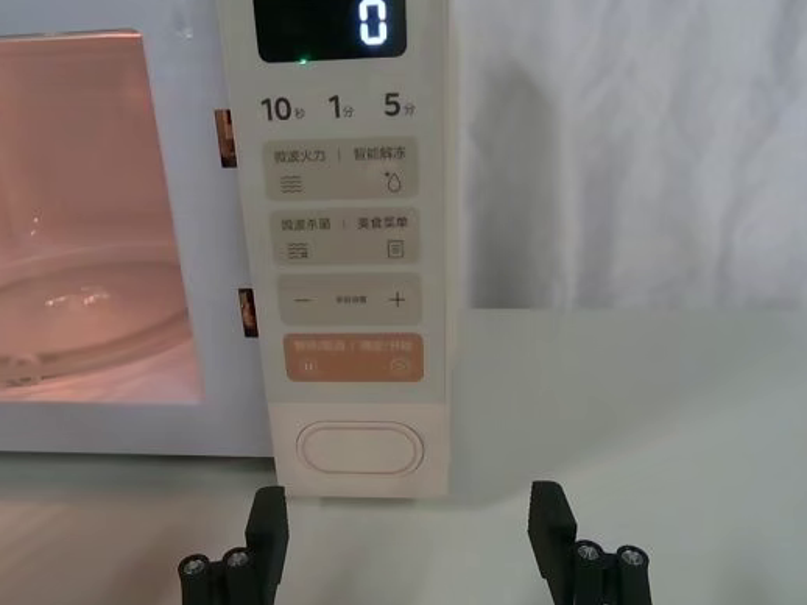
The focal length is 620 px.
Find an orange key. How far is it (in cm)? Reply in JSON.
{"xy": [352, 359], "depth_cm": 26.0}
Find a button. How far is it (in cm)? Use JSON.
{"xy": [360, 448], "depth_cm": 27.8}
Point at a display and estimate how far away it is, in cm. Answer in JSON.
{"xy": [373, 24], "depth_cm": 21.0}
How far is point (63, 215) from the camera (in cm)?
58.9
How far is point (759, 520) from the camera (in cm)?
28.5
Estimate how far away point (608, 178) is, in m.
0.549
